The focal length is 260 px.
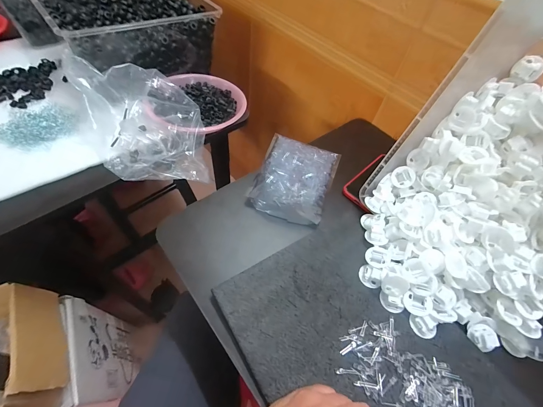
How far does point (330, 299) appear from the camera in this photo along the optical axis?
0.346 meters

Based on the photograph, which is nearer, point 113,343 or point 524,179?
point 524,179

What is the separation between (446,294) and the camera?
0.332 m

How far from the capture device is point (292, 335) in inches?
12.54

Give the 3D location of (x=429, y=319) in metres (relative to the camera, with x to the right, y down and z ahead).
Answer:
(0.196, 0.143, 0.325)

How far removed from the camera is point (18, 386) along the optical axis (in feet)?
1.325

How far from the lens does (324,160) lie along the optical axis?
48.3cm

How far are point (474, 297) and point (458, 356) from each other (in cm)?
8.5

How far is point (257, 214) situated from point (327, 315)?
179 millimetres

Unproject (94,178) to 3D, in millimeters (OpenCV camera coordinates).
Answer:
(-295, -41, 436)

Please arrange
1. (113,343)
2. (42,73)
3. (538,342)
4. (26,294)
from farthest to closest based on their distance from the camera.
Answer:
(113,343) → (42,73) → (26,294) → (538,342)

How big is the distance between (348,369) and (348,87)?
0.554 metres

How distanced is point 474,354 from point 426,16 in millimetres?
497

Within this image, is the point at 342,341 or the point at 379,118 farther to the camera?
the point at 379,118

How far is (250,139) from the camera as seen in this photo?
958 millimetres

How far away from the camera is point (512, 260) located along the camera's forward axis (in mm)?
322

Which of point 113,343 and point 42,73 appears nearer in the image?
point 42,73

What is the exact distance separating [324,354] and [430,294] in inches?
6.13

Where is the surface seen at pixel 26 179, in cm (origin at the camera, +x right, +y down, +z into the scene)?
(-39.3, -3.9, 42.0)

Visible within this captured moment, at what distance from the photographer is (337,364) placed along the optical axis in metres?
0.302

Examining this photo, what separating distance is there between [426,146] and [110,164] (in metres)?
0.504

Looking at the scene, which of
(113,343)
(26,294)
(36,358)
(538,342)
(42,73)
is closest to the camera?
(538,342)

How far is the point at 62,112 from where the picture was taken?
0.497 m
